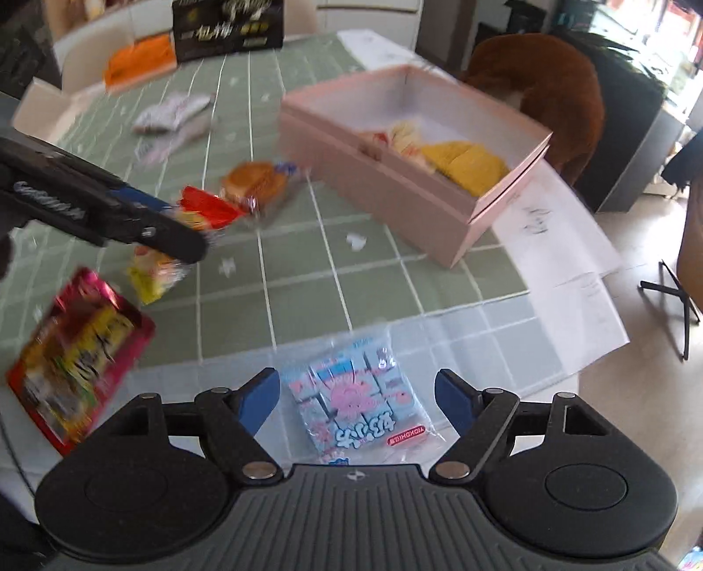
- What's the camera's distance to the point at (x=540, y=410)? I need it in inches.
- 3.1 in
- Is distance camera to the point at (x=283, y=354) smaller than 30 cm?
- yes
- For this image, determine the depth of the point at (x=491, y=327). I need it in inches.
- 8.7 in
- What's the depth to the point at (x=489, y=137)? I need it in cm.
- 32.5 cm
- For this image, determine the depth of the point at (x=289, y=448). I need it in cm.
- 17.2 cm
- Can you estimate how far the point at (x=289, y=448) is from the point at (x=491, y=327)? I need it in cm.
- 15.8 cm
